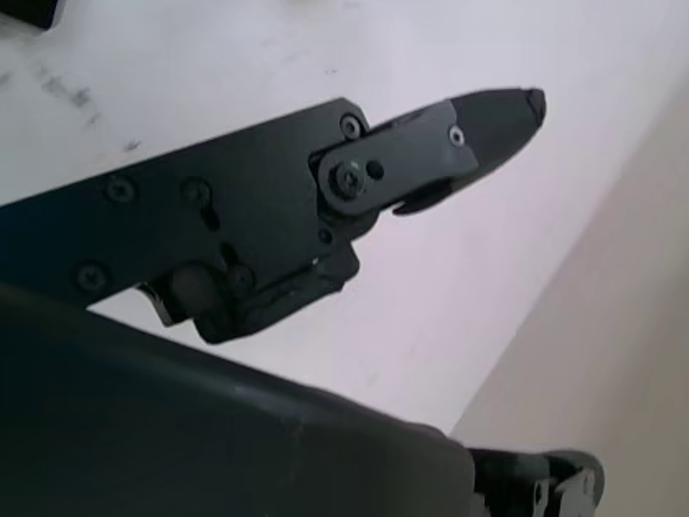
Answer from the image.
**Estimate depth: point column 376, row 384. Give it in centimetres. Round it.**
51cm

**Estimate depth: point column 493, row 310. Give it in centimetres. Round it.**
63cm

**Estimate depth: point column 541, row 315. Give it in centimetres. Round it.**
70cm

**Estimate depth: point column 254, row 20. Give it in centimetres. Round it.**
31cm

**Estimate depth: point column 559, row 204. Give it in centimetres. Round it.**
65cm

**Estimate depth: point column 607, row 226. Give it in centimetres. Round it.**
73cm

